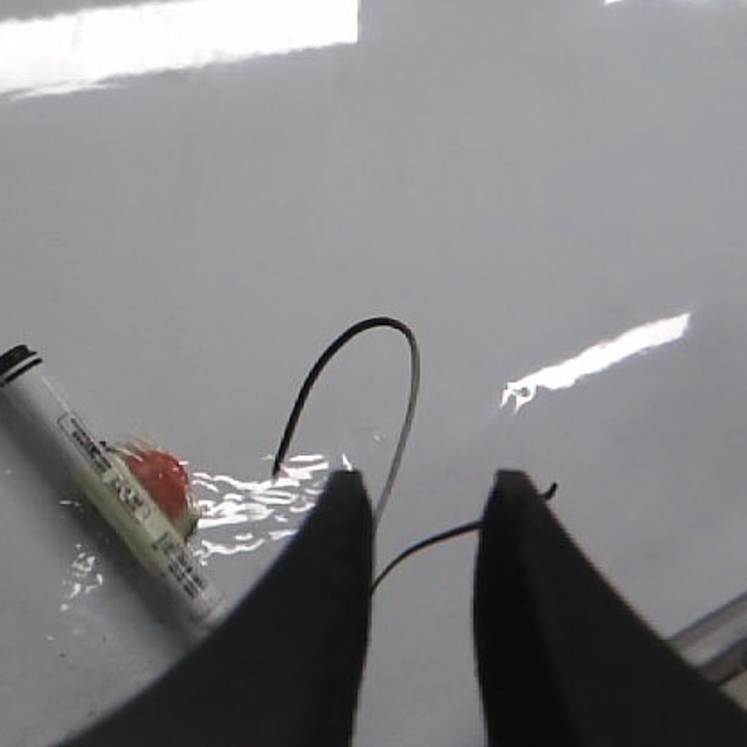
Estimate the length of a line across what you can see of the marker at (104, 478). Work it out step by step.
Real size ≈ 11.2 cm
Opposite edges: (4, 354), (212, 611)
Apparent size = √((212 - 4)² + (611 - 354)²) = 331 px
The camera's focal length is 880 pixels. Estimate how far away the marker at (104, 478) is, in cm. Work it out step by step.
Depth = focal length × real size / apparent size = 880 × 11.2 / 331 = 29.8 cm
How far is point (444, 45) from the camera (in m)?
0.414
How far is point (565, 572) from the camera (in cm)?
8.7
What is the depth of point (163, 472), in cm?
31.5
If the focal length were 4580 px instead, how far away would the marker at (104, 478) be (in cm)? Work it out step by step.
Depth = focal length × real size / apparent size = 4580 × 11.2 / 331 = 155.0 cm
